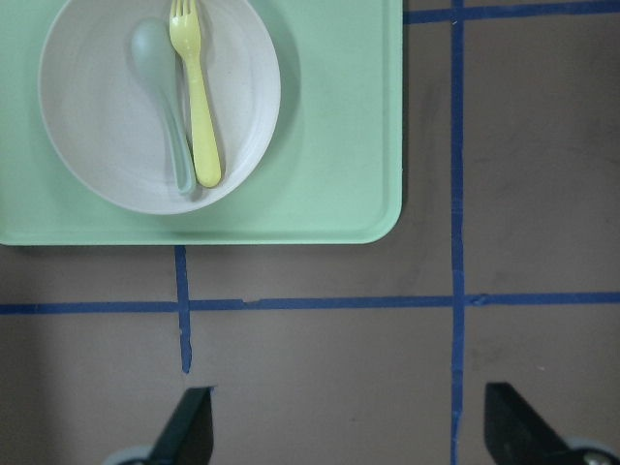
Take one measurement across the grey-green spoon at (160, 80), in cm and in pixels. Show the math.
Physical span ≈ 14.5 cm
Endpoints: (143, 19), (193, 189)
Apparent span = sqrt((193 - 143)^2 + (189 - 19)^2) = 177 px
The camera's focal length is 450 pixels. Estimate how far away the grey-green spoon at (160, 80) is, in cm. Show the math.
Depth = focal length * physical span / apparent span = 450 * 14.5 / 177 = 36.9 cm
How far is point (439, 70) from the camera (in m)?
0.367
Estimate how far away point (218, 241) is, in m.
0.387
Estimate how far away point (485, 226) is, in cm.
38.3
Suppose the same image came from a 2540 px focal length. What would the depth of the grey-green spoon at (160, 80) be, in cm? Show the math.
Depth = focal length * physical span / apparent span = 2540 * 14.5 / 177 = 208.1 cm
